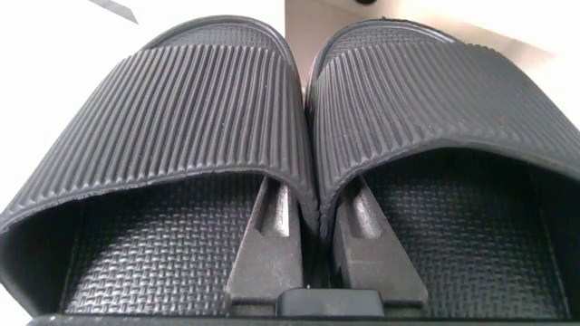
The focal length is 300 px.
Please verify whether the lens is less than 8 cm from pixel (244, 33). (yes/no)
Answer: no
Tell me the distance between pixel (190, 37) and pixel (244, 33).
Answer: 2.3 cm
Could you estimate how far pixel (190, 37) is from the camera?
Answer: 12.8 cm
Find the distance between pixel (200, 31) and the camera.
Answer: 13.1 cm
